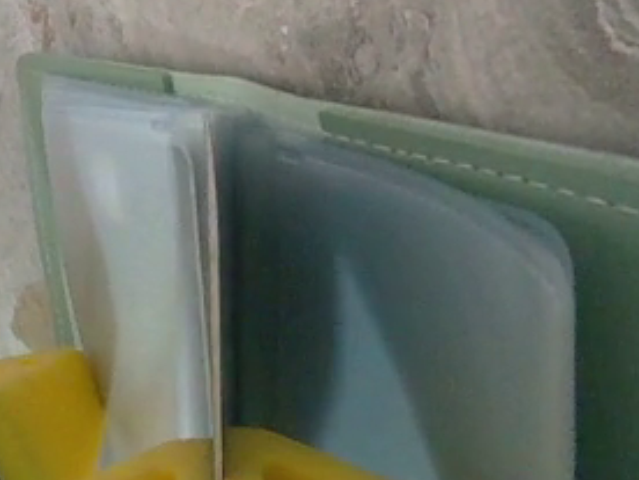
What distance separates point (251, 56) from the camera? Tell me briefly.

Looking through the camera, point (251, 56) is about 13.0 cm away.

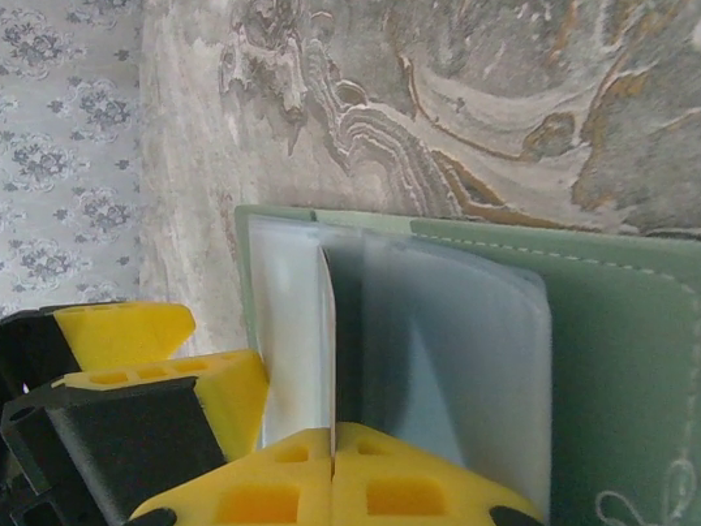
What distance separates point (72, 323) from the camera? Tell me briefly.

Looking through the camera, point (72, 323) is about 22.5 cm away.

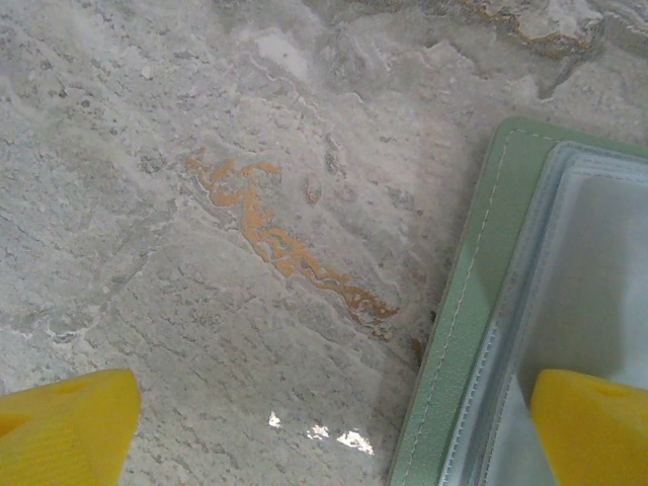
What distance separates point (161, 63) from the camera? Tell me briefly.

Looking through the camera, point (161, 63) is about 11.3 cm away.

